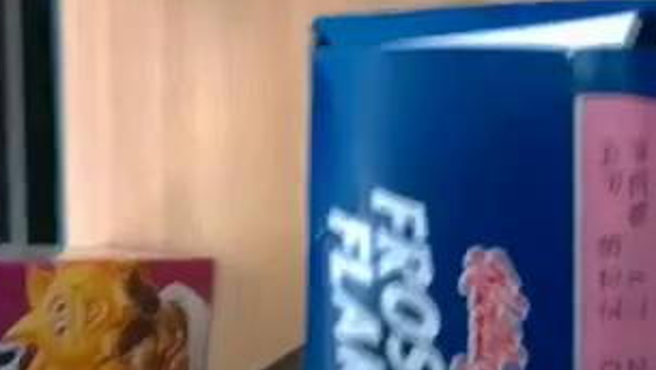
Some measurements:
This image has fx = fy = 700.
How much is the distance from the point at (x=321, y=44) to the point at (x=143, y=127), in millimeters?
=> 165 mm
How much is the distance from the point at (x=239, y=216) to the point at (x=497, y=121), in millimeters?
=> 157 mm
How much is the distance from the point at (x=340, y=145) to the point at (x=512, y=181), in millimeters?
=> 18 mm
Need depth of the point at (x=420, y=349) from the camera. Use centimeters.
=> 7 cm
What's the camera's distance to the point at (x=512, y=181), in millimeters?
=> 64 mm
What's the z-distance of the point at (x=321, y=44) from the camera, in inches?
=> 3 in
